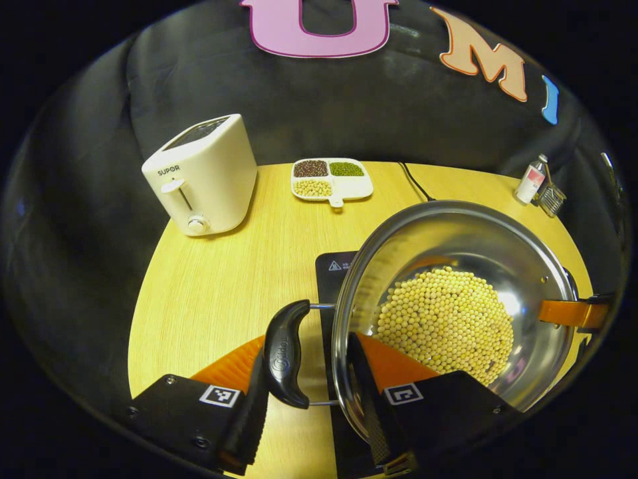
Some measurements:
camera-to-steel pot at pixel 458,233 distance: 0.173 m
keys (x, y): no keys in this image
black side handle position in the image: 285,352
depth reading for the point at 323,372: 0.170 m
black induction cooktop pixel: 333,266
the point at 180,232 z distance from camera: 0.313 m
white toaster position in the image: 202,176
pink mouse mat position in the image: not visible
